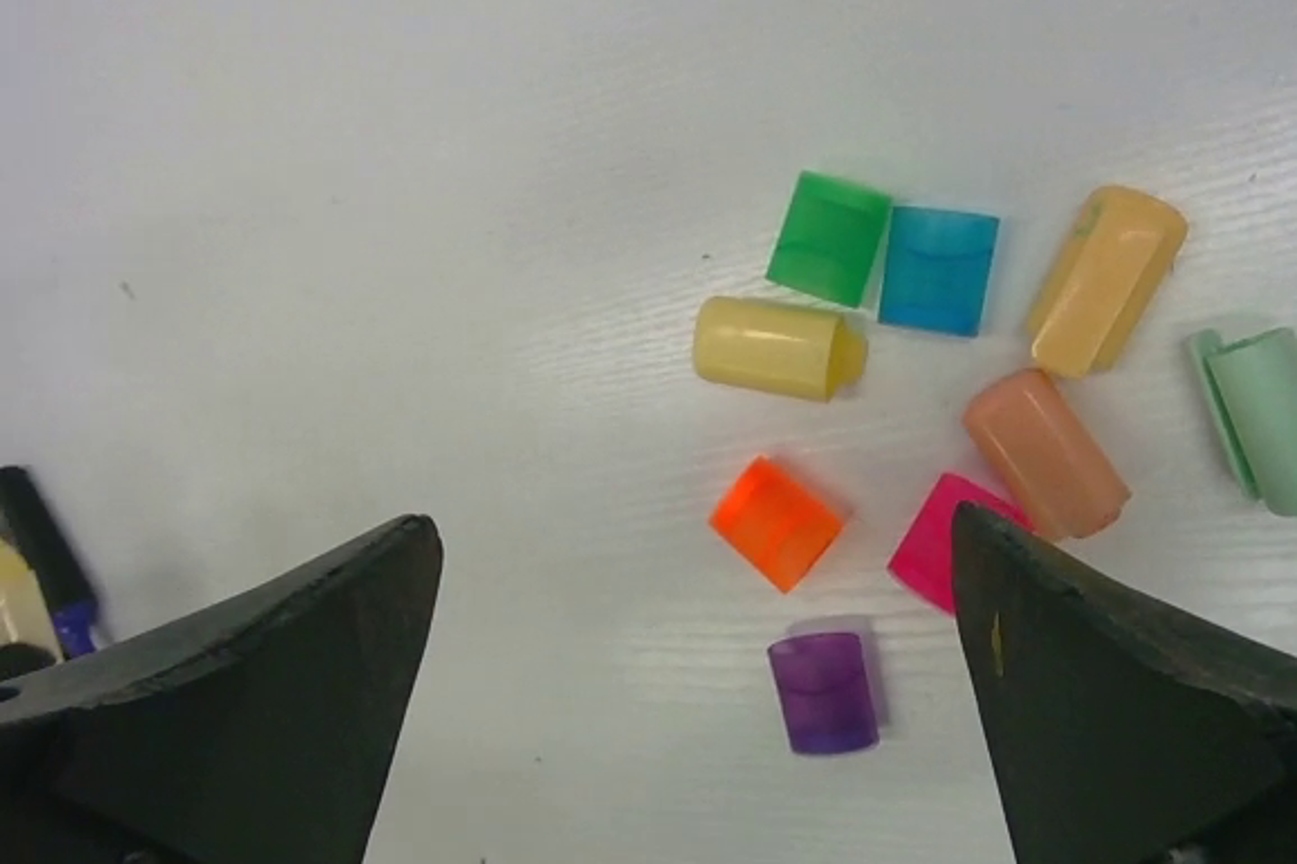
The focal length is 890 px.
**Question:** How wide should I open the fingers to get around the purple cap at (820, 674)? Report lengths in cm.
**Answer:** 2.5

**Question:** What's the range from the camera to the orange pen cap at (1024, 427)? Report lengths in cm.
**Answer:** 21.2

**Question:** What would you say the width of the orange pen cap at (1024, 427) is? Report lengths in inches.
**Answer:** 0.9

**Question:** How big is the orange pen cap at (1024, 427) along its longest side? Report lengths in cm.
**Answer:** 4.2

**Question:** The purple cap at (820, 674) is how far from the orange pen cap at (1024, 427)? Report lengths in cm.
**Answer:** 8.8

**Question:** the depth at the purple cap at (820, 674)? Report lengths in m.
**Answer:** 0.244

